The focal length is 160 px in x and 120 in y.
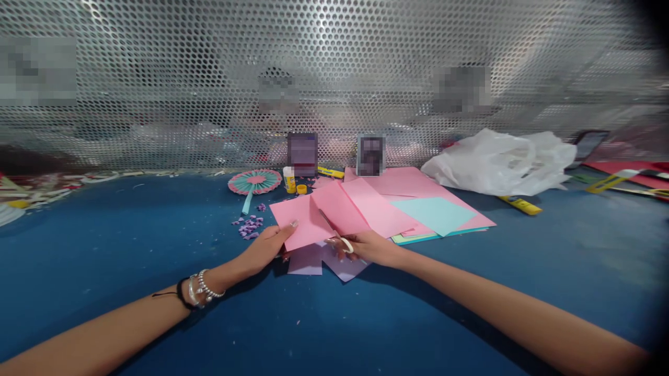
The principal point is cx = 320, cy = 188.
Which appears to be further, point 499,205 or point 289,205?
point 499,205

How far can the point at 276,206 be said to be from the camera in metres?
0.27

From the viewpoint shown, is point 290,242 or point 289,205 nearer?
point 290,242

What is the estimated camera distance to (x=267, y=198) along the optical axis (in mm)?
416

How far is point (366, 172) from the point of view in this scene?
489 mm

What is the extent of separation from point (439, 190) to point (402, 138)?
0.50m

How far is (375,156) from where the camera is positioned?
1.623ft

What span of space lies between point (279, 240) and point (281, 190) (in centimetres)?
22.8

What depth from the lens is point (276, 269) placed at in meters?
0.26

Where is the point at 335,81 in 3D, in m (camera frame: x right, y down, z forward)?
(0.099, -0.944, 1.091)

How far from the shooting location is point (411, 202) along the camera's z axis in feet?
1.26

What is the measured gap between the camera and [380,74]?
1.06 metres

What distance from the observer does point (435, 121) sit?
872mm

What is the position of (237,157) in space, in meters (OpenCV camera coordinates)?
(-0.299, -0.143, 0.589)

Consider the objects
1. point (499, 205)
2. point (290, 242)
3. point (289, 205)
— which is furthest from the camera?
point (499, 205)

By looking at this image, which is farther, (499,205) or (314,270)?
(499,205)

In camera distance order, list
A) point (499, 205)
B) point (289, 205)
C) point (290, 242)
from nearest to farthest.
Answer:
1. point (290, 242)
2. point (289, 205)
3. point (499, 205)

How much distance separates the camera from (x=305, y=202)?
28.7cm

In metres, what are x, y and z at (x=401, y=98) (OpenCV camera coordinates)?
(0.561, -0.820, 1.135)

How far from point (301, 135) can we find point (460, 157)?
0.44 metres

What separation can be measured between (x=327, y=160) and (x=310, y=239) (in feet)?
1.35

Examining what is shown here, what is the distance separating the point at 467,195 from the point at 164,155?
0.97m

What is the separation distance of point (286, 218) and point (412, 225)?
0.820 ft
